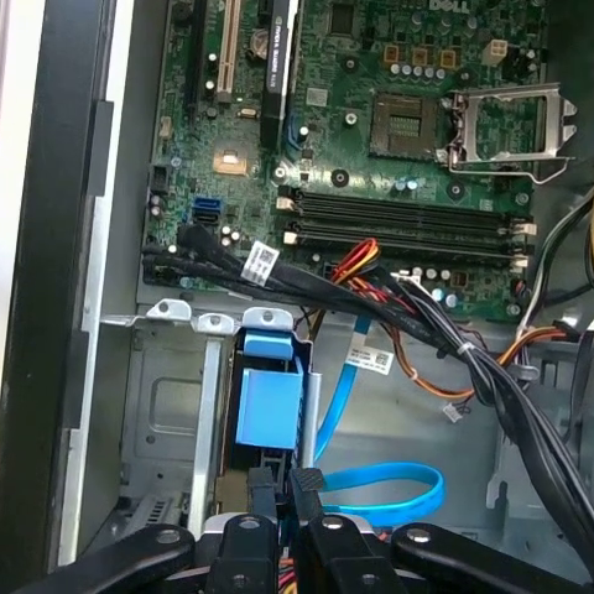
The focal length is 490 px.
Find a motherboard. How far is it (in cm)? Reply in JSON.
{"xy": [316, 135], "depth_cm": 31.6}
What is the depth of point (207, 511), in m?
0.175
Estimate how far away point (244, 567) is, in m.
0.091
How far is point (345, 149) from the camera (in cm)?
31.6
